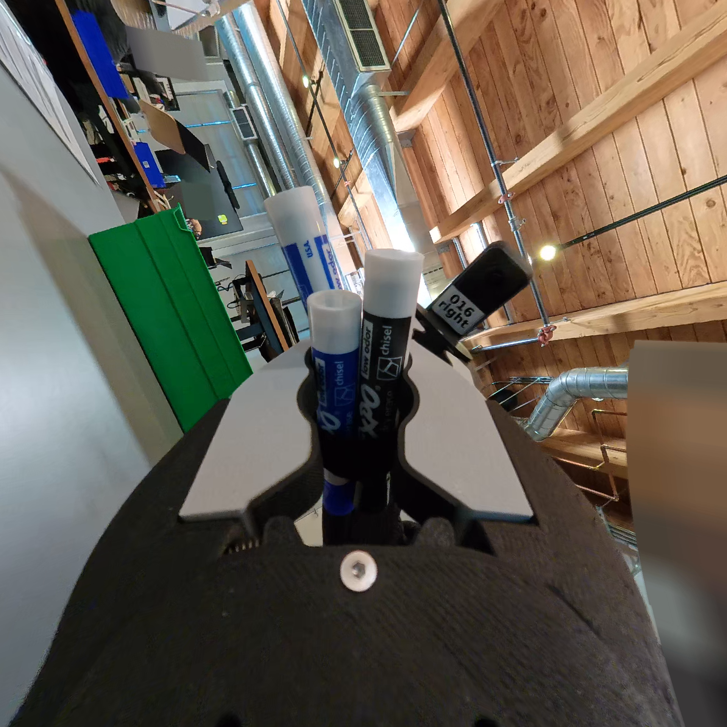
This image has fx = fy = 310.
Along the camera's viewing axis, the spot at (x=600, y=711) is 0.04 m out.
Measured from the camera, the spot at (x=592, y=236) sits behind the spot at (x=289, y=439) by 2.19 m.
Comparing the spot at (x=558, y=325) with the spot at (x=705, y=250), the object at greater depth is the spot at (x=558, y=325).
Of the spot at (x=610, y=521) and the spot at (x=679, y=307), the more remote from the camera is the spot at (x=610, y=521).
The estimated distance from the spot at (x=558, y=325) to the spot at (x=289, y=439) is 2.84 m.
